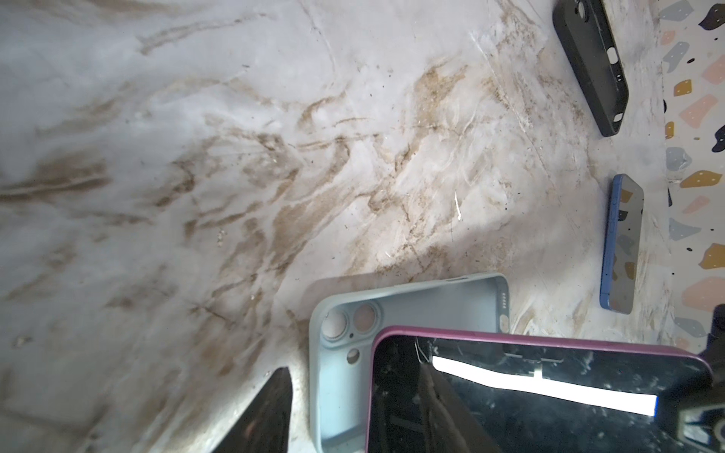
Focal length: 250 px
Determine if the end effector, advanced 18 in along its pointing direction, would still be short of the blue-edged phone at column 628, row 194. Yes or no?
No.

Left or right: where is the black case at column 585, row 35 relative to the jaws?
Right.

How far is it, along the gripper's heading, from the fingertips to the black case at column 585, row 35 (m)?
0.238 m.

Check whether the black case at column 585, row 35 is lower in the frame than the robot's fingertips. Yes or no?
No.

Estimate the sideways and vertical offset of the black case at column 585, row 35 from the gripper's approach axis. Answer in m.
0.224 m to the right, 0.141 m up.

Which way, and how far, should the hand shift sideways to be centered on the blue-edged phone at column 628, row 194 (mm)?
317 mm to the right.

